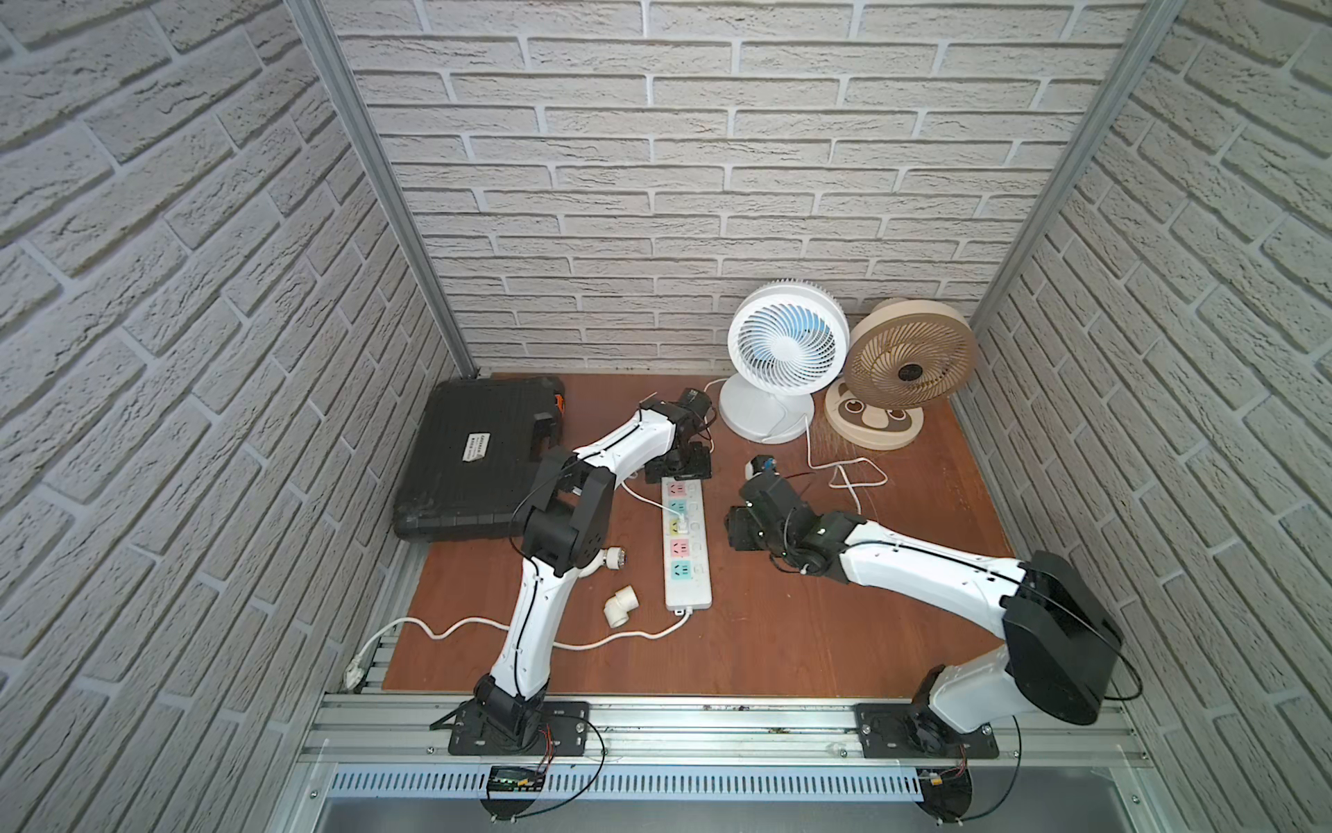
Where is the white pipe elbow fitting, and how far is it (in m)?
(618, 609), 0.844 m
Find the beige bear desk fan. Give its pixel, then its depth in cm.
(904, 359), 92.2 cm
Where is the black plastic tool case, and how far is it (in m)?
(482, 452), 0.983 m
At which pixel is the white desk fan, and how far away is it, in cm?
(787, 339), 90.8 cm
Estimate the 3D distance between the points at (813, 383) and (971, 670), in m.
0.53
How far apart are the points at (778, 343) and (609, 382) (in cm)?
45.7
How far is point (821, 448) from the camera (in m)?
1.10
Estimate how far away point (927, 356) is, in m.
0.91
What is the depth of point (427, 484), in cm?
93.8
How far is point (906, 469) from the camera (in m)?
1.06
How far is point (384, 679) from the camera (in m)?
0.80
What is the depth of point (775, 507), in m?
0.65
